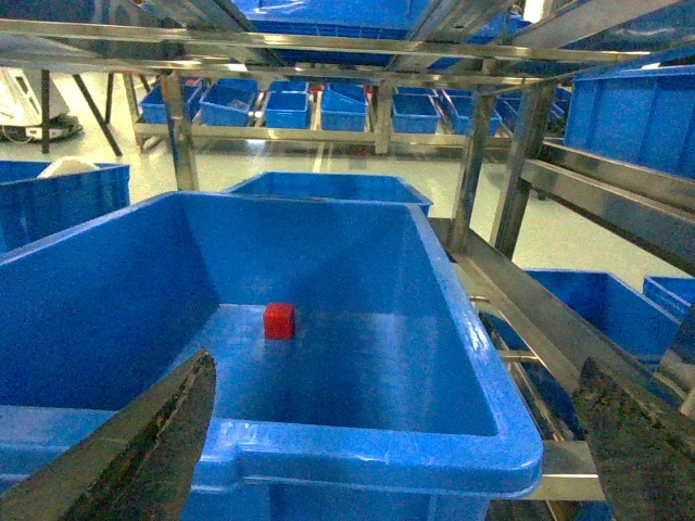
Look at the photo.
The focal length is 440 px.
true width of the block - 40 mm
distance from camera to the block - 556 mm
